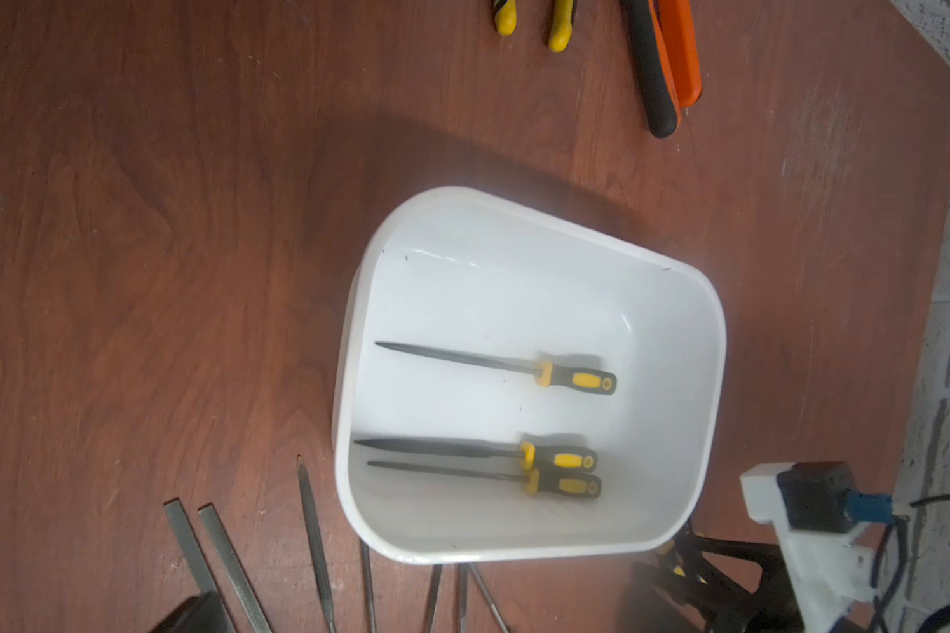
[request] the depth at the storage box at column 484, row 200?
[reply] 20.0 cm
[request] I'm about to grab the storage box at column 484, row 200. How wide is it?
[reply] 16.6 cm
